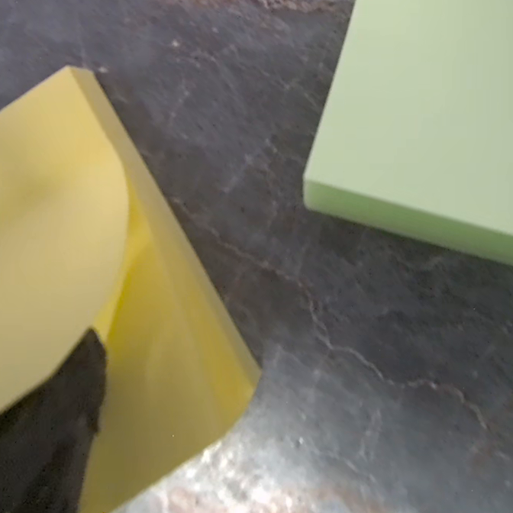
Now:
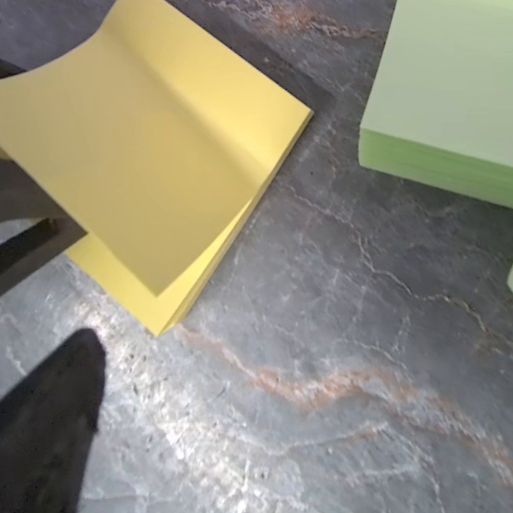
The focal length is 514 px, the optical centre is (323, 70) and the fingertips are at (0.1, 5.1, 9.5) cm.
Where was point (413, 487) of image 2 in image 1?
out of view
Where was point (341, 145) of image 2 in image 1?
[285, 169]
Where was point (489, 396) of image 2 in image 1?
out of view
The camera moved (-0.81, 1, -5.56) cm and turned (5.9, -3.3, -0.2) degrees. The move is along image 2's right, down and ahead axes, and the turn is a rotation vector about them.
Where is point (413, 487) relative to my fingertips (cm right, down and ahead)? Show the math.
Same point in image 1: out of view, so can't triangulate
Estimated depth ≈ 15.3 cm
Right of the camera ≈ 2.7 cm
Down from the camera ≈ 11.6 cm
Offset = (right, down, depth) - fingertips = (2.7, 11.6, 15.3) - (0.1, 5.1, 9.5) = (2.6, 6.5, 5.8) cm
Would closing now pinch that exact spot? no
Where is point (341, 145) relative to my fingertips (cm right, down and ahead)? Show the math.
Same point in image 1: (285, 169)
Lens distortion: small
Corrected for the turn = (285, 169) rotated by (-5.9, 3.3, 0.2) degrees = (314, 225)
Disparity in y = 225 - 145 = 80 px
Pixels from centre = 225 - 70 = 155 px
Depth = (focal length × move down - pixels from centre × move ahead) / disparity = (514 × 1 - 155 × (-5.56)) / 80 = (514 - (-861.8)) / 80 = 1375.8 / 80 = 17.2 cm
Right of the camera ≈ 0.6 cm
Down from the camera ≈ 2.3 cm
Offset = (right, down, depth) - fingertips = (0.6, 2.3, 17.2) - (0.1, 5.1, 9.5) = (0.5, -2.8, 7.7) cm
Would closing now pinch that exact spot? no
